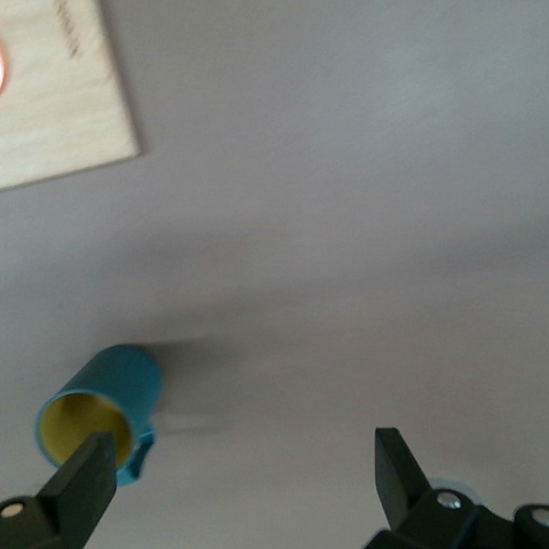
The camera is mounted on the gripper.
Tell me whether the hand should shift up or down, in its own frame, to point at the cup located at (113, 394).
Go down.
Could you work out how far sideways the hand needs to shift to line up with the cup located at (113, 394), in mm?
Close to 113 mm left.
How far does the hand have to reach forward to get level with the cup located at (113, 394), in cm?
About 17.5 cm.
